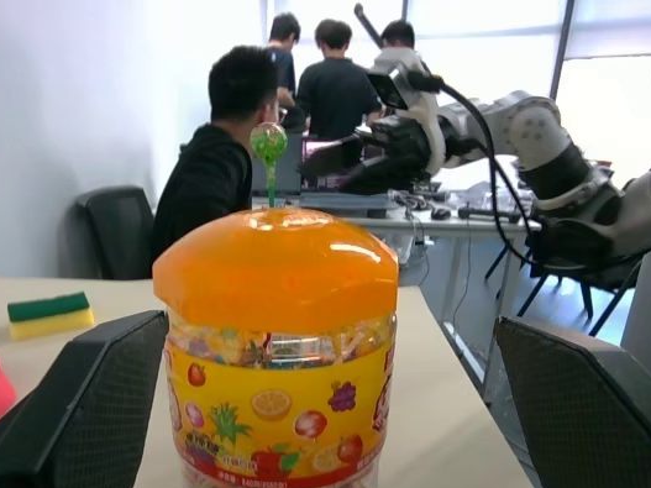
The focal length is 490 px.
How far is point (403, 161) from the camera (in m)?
0.412
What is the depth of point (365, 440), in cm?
26.4
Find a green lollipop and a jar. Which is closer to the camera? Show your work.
Green lollipop: pixel (267, 138), depth ≈ 33.3 cm
Jar: pixel (281, 295), depth ≈ 22.5 cm
Depths: 22.5 < 33.3
Closer to the camera: jar
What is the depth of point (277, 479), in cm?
25.9
